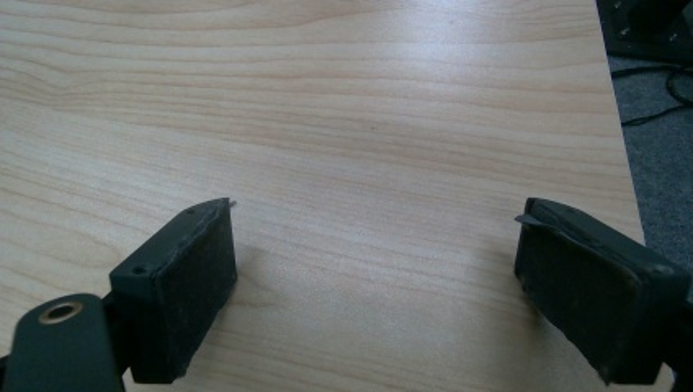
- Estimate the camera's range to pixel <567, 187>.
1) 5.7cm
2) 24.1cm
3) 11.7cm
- 3) 11.7cm
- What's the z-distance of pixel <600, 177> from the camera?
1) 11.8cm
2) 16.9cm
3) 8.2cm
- 1) 11.8cm
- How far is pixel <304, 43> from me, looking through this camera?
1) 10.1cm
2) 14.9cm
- 2) 14.9cm
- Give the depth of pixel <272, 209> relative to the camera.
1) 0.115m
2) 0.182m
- 1) 0.115m
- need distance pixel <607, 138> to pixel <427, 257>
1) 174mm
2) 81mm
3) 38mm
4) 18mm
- 2) 81mm
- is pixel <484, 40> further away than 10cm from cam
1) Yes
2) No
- 1) Yes
